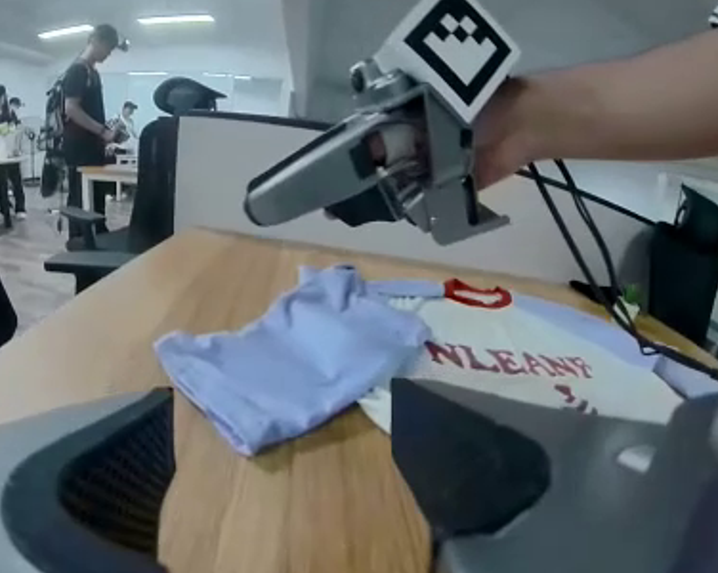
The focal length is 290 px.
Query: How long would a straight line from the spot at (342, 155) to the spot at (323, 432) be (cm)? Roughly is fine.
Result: I'd say 18 cm.
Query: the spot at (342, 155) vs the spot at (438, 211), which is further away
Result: The spot at (438, 211) is deeper.
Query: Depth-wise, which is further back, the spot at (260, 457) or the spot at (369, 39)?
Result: That would be the spot at (369, 39).
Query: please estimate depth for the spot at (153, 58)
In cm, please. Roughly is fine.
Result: I'd estimate 320 cm.
